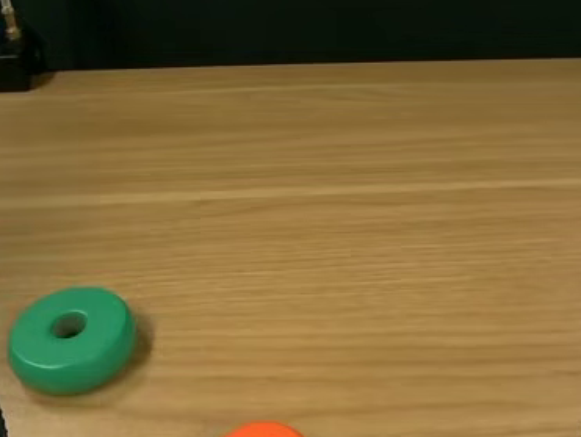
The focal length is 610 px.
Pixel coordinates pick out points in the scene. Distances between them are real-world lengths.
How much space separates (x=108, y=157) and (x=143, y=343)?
197 millimetres

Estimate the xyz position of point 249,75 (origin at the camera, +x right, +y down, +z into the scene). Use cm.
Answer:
(-3.9, -13.7, 58.0)

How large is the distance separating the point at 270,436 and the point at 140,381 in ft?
0.26

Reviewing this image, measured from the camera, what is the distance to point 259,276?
0.35 metres

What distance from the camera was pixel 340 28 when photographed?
26.33 inches

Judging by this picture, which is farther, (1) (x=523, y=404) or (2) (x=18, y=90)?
(2) (x=18, y=90)

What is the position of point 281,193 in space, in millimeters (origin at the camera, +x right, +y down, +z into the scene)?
(-6, -17, 414)

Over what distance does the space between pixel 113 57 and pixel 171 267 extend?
41.7cm

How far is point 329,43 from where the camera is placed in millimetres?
678

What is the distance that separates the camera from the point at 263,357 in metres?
0.30

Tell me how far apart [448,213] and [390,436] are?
0.569 ft

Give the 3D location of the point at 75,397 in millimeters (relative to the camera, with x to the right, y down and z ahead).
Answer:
(-98, 81, 279)

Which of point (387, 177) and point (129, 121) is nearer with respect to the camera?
point (387, 177)

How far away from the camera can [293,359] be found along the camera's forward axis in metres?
0.30

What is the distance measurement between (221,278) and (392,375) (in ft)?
0.37

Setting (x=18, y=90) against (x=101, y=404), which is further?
(x=18, y=90)

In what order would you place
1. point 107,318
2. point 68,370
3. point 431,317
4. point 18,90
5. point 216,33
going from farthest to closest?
point 216,33 > point 18,90 > point 431,317 > point 107,318 > point 68,370

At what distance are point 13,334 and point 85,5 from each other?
478mm

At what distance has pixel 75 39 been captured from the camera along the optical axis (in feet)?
2.22

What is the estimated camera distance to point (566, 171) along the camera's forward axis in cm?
43.4

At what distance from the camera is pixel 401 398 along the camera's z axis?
277 mm

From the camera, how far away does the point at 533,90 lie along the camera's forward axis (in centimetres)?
55.2

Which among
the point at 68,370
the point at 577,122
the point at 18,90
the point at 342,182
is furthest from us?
the point at 18,90
